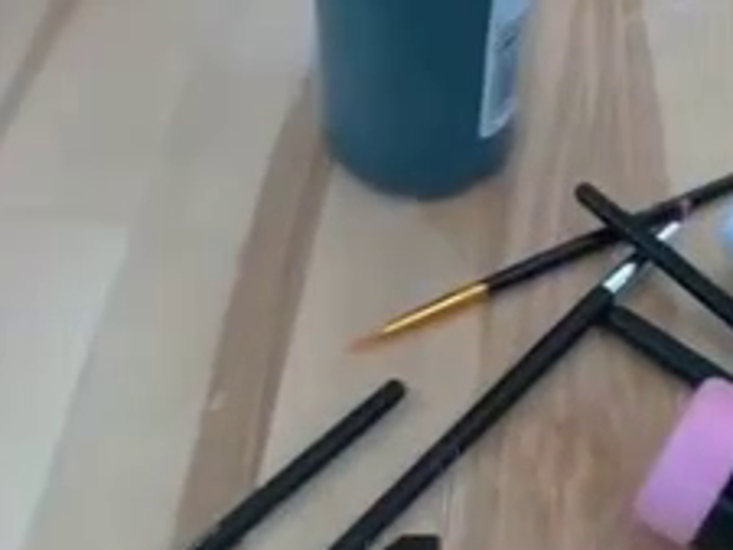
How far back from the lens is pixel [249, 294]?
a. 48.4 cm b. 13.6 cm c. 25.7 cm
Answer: c. 25.7 cm
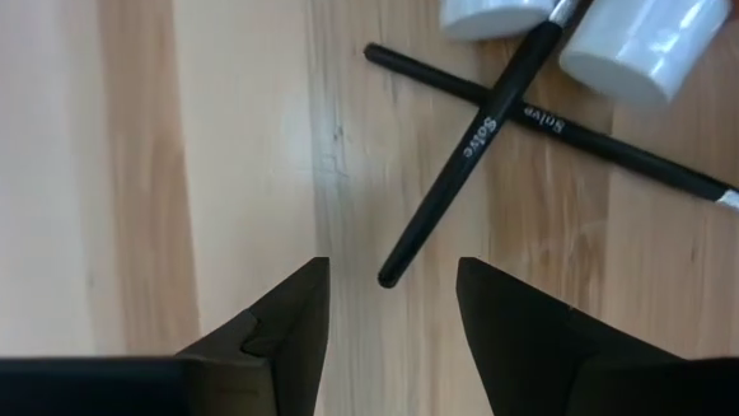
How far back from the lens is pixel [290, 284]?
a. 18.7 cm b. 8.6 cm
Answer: b. 8.6 cm
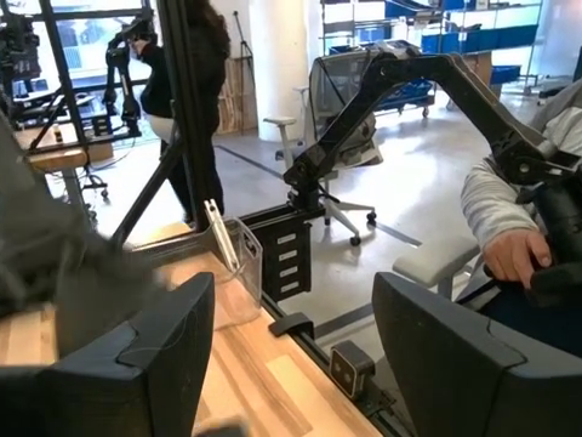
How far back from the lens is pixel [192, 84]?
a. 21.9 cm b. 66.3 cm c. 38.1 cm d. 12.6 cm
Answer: b. 66.3 cm
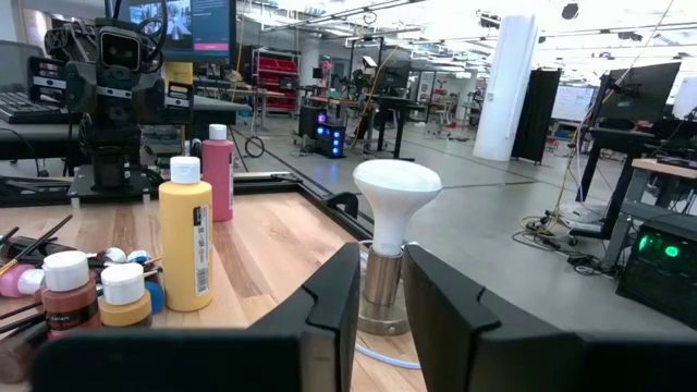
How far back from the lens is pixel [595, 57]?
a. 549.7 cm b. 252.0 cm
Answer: a. 549.7 cm
